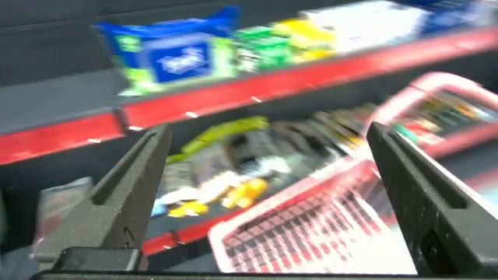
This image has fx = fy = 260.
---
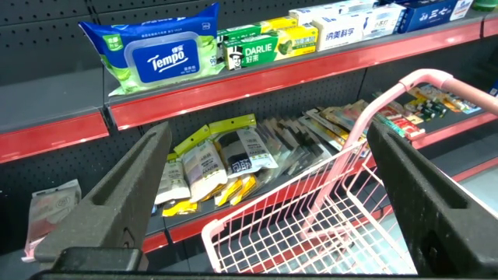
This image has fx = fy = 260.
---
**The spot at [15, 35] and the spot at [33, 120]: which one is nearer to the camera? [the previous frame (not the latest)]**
the spot at [33, 120]

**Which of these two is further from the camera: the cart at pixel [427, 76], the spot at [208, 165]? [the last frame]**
the spot at [208, 165]

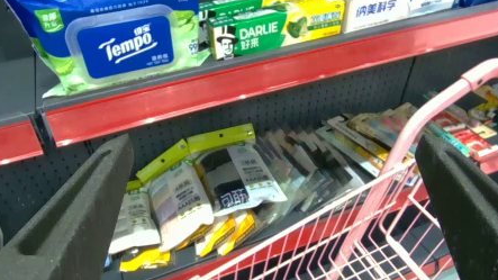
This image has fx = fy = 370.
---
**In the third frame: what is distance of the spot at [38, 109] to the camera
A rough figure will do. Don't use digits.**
sixteen inches

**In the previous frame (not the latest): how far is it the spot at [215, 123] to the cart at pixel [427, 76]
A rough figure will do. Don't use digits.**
twenty-three inches

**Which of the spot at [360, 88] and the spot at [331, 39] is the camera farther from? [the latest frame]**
the spot at [360, 88]

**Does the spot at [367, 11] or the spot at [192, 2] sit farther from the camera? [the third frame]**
the spot at [367, 11]

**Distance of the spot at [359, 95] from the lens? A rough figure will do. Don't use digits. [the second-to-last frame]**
forty-three inches

